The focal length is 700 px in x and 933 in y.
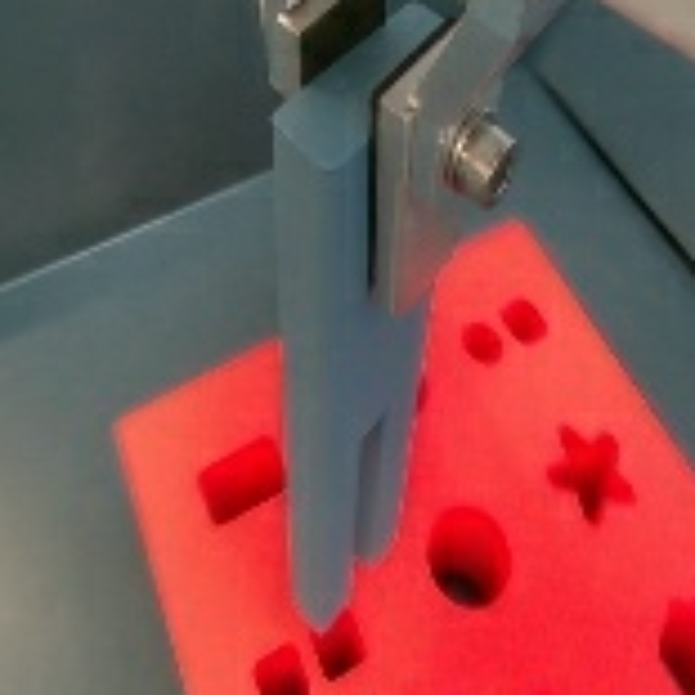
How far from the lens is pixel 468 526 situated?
0.31m

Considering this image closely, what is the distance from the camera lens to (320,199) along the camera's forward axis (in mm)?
122

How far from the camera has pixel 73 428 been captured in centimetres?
37.9

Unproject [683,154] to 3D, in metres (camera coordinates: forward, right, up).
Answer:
(0.441, 0.209, 0.090)

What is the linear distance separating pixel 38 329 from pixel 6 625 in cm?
13.9

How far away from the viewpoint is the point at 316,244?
12.8 centimetres

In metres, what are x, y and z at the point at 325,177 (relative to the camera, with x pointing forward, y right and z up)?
(0.119, -0.004, 0.022)

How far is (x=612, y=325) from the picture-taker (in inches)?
16.53

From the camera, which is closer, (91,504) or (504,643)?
(504,643)

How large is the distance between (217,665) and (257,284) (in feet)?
0.66

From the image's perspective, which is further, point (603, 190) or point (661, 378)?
point (603, 190)

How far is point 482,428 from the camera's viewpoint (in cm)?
32.5

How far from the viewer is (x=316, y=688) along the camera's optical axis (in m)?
0.27

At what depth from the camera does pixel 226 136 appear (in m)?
0.45

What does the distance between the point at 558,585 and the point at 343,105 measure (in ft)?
0.70

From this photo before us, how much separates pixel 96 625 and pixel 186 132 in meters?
0.23

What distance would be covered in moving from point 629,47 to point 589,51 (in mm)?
31

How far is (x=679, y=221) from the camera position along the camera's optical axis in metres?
0.44

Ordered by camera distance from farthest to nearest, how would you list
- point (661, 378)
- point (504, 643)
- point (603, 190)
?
point (603, 190) > point (661, 378) > point (504, 643)

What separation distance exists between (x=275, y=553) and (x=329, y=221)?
0.625 feet

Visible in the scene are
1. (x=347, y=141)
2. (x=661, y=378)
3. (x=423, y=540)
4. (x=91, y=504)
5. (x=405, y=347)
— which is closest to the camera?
(x=347, y=141)

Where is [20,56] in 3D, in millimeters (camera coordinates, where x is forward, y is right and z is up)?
(380, -179, 120)

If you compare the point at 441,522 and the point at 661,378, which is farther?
the point at 661,378
